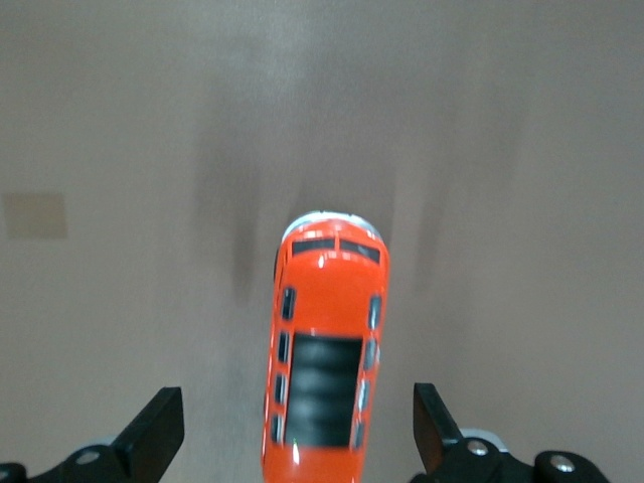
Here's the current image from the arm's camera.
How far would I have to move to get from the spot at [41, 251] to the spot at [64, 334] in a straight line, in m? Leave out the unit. 0.044
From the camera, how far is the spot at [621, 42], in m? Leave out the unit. 0.184
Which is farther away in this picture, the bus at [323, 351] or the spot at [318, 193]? spot at [318, 193]
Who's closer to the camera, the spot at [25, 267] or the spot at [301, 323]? spot at [301, 323]
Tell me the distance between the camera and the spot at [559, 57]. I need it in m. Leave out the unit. 0.184
